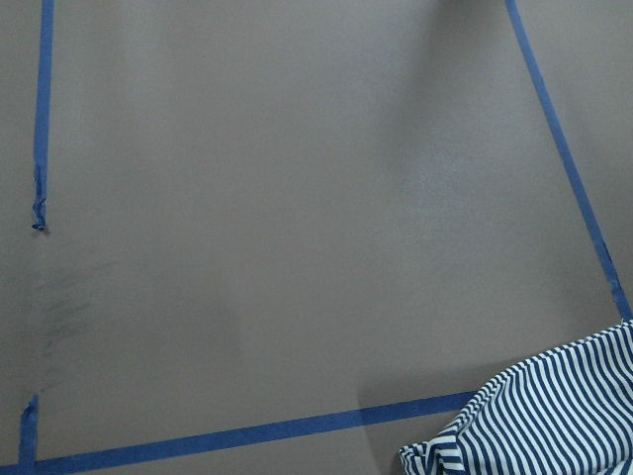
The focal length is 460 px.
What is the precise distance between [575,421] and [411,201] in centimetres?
18.0

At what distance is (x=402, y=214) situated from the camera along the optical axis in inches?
13.29

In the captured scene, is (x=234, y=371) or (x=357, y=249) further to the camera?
(x=357, y=249)

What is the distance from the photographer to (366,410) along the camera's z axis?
291mm

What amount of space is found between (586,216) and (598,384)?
0.407ft

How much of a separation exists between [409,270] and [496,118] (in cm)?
15.2

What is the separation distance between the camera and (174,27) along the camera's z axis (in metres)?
0.377

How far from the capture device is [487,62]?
0.390 metres

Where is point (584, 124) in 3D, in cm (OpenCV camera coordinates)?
(22.0, -9.6, 37.8)

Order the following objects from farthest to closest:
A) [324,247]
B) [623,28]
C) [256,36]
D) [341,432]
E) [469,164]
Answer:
[623,28] > [256,36] > [469,164] > [324,247] > [341,432]

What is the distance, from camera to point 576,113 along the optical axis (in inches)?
15.00

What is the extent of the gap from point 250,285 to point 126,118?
16.0 centimetres

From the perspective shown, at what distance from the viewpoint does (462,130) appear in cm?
36.6

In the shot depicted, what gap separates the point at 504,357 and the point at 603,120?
0.732ft

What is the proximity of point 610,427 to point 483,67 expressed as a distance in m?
0.286

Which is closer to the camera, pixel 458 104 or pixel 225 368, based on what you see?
pixel 225 368

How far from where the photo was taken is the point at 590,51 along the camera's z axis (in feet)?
1.327

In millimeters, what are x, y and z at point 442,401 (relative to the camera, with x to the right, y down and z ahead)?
(81, 104, 297)

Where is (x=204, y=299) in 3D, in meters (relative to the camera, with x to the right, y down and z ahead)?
(-0.075, 0.039, 0.305)

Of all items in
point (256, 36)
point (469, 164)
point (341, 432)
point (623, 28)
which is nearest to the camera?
point (341, 432)

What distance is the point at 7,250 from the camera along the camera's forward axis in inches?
12.01

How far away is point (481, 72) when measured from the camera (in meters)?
0.386

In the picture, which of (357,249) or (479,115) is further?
(479,115)
